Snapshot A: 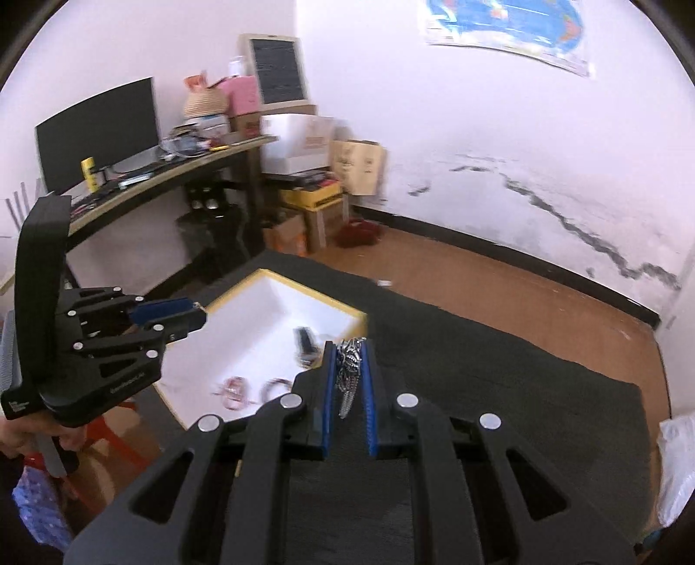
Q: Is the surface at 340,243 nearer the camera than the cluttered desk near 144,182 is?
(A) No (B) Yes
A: A
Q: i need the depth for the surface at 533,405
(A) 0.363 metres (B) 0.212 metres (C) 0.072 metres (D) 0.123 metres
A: A
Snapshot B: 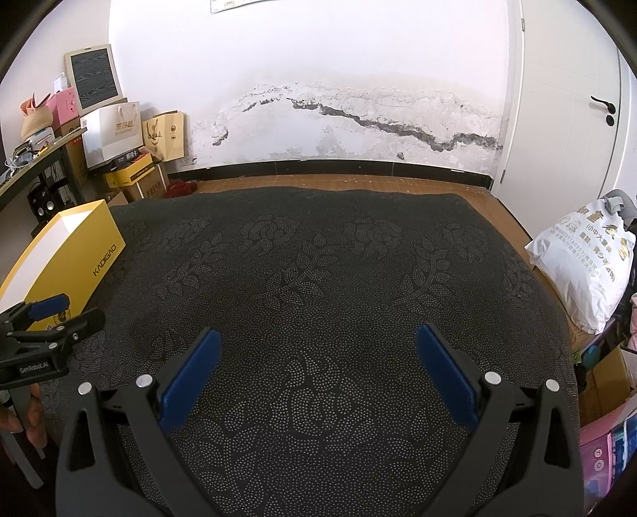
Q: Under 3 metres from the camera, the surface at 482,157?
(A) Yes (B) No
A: A
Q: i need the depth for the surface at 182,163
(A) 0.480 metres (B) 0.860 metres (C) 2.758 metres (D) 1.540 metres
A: D
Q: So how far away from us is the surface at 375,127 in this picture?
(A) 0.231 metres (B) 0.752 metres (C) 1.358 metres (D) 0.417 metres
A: C
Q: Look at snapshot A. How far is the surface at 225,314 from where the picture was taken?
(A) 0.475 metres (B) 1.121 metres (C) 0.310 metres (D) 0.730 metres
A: A
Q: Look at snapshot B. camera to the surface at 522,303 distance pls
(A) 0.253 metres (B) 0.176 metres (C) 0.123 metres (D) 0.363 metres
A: A
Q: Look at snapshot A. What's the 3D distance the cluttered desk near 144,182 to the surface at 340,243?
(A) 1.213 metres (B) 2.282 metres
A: A
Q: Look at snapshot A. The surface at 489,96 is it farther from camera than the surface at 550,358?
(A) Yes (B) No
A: A
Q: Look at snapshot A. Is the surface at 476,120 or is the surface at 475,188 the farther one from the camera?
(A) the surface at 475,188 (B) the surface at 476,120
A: A
